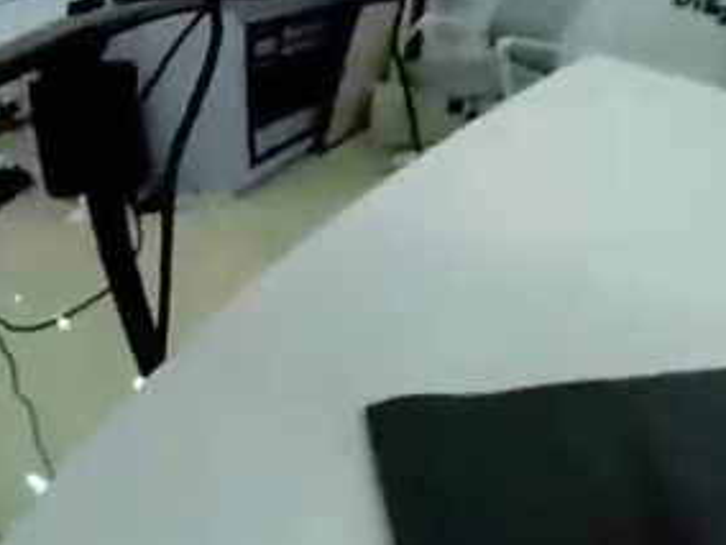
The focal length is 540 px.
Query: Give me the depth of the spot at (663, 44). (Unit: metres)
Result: 2.078 metres
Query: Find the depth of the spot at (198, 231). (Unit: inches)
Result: 76.4 inches
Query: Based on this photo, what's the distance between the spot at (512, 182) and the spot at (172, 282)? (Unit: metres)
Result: 1.540 metres
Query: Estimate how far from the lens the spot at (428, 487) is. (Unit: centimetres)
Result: 14.8 centimetres
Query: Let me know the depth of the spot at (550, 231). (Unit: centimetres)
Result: 28.0 centimetres
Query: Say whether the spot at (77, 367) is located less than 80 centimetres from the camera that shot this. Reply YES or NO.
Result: NO
